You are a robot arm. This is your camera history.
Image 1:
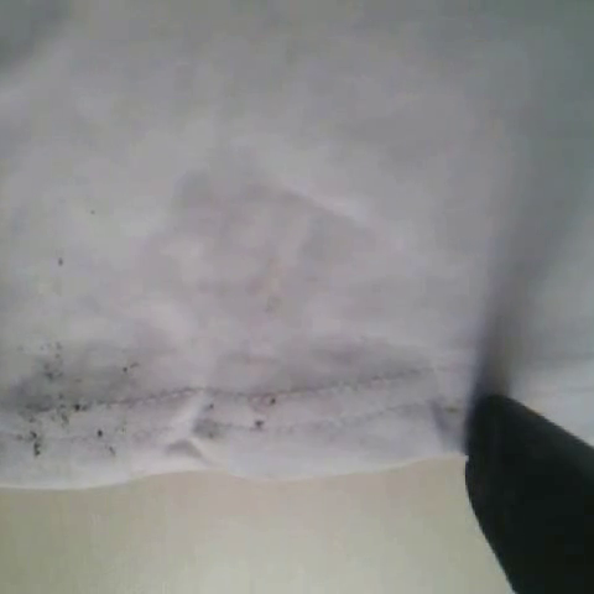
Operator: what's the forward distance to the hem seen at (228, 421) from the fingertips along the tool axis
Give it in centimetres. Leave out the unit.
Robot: 0.9
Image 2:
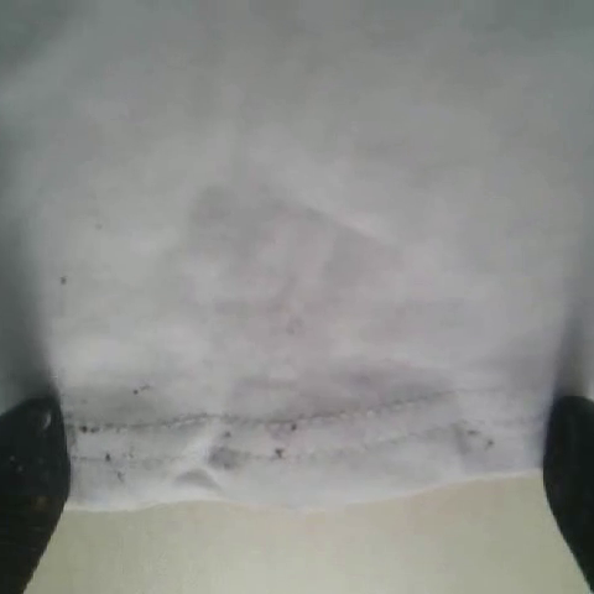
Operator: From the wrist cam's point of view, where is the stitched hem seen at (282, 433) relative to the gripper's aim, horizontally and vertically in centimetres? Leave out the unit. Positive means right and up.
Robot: [-0.6, 0.2]
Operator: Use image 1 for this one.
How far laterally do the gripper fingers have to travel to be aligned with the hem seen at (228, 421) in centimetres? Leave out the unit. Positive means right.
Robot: -0.1
